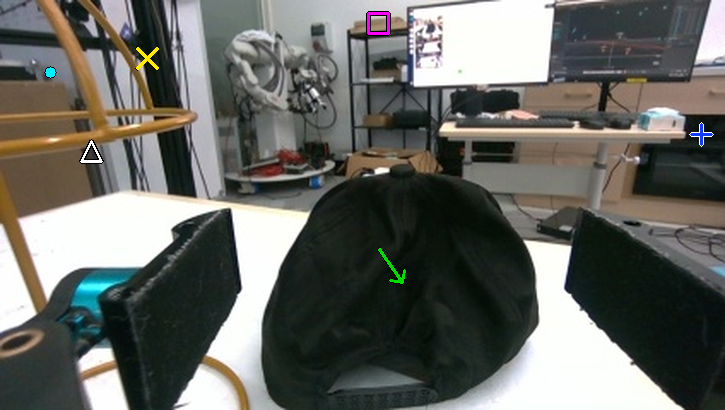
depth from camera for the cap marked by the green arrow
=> 0.25 metres
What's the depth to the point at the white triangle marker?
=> 1.86 metres
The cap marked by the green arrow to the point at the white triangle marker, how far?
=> 2.16 metres
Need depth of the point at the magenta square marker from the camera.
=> 3.01 metres
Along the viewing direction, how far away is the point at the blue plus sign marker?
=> 2.04 metres
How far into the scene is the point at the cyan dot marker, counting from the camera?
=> 1.82 metres
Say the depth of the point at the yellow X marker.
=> 1.37 metres
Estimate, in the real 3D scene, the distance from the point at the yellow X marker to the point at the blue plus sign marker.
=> 2.76 metres
